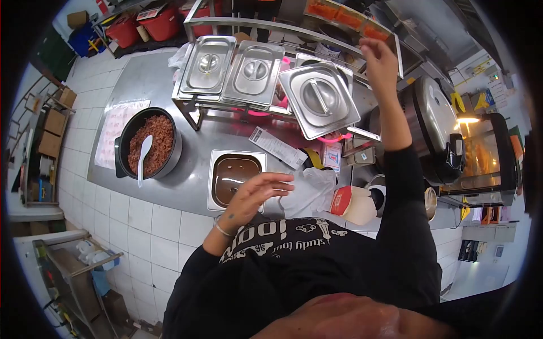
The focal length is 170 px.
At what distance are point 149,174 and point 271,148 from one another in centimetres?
41.8

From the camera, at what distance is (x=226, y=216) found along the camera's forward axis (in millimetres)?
320

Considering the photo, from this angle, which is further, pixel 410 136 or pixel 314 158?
pixel 314 158

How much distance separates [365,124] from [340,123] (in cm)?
37.7

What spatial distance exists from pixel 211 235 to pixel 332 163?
1.560 ft

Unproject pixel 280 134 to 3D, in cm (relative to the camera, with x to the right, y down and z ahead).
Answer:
(3.6, -16.2, 71.7)

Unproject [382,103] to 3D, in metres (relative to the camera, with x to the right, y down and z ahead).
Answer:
(0.203, -0.127, 0.250)

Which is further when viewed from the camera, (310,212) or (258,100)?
(310,212)

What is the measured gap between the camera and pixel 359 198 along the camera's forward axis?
54.7 cm

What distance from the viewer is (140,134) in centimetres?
49.2

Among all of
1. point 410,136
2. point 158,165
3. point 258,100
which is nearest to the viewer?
point 410,136

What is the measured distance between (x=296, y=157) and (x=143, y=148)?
0.536 meters

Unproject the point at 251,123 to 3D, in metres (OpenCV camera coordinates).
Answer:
(-0.084, -0.209, 0.703)

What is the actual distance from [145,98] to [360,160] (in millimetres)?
936

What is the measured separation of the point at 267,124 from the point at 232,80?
1.181 ft

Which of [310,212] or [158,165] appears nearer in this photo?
[158,165]

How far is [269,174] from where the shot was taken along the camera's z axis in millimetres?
310

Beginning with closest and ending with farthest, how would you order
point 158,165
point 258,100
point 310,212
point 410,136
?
1. point 410,136
2. point 258,100
3. point 158,165
4. point 310,212

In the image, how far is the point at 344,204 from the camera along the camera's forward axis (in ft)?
1.596

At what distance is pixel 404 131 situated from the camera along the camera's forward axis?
24.1cm

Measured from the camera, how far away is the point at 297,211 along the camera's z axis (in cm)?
57.9

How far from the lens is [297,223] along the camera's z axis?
32.0 centimetres

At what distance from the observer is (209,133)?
594mm
